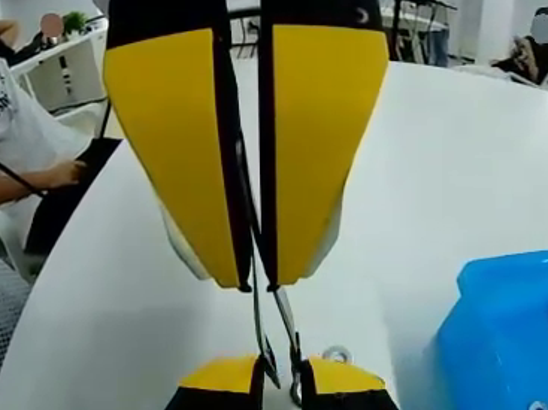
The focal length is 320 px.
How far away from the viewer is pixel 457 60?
3.535m

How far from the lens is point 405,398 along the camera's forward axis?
4.77 inches

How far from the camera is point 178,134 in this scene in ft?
0.164

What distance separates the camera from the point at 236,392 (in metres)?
0.078

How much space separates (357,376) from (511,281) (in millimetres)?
102

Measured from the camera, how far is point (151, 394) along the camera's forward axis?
128mm

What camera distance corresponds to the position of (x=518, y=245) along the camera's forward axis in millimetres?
190

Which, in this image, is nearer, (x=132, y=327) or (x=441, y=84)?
(x=132, y=327)

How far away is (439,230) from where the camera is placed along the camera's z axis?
208 mm

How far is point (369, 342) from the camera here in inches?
5.82

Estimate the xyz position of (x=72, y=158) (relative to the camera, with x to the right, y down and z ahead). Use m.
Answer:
(-0.531, -0.126, 0.703)

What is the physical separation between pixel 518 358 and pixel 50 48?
3972mm

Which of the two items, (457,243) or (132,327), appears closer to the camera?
(132,327)

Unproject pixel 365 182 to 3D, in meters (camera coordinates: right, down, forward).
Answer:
(0.076, -0.019, 0.256)

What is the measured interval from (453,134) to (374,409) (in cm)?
35.0

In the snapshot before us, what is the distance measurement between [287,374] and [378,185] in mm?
172
